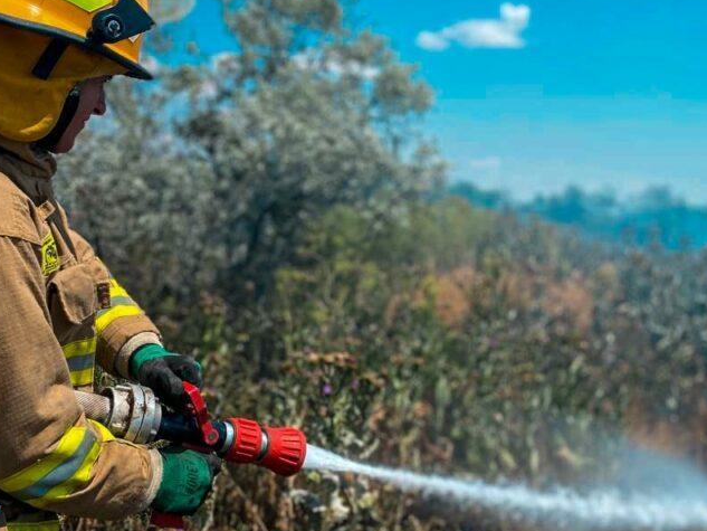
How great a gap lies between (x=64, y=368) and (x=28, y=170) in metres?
0.45

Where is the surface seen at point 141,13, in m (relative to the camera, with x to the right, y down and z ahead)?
(-0.44, -0.53, 1.63)

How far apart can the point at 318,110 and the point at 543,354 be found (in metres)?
4.10

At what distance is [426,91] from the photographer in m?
12.1

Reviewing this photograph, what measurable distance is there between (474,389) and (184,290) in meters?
3.32

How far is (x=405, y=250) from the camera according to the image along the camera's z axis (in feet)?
41.3

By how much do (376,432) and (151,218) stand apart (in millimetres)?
4073

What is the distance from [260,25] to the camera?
10916 millimetres

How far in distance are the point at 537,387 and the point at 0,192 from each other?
5756 millimetres

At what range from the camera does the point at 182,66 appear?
954 centimetres

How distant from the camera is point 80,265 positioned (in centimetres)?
168

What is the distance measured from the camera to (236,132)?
9013mm

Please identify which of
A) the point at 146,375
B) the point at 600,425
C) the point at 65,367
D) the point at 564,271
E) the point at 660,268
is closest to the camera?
the point at 65,367

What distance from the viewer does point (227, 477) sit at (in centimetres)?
356

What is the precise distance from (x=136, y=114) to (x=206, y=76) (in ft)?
4.71

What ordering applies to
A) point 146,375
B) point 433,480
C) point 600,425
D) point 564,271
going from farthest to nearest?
point 564,271, point 600,425, point 433,480, point 146,375

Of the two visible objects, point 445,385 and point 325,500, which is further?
point 445,385

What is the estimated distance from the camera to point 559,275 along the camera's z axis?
18912 mm

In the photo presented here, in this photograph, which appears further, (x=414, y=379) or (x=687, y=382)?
(x=687, y=382)

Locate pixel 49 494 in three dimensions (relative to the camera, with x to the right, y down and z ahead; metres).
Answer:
(-0.55, 0.42, 1.41)

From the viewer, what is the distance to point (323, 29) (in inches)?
458

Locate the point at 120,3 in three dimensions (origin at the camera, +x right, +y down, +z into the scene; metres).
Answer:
(-0.48, -0.54, 1.60)

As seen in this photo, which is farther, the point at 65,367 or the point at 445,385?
the point at 445,385
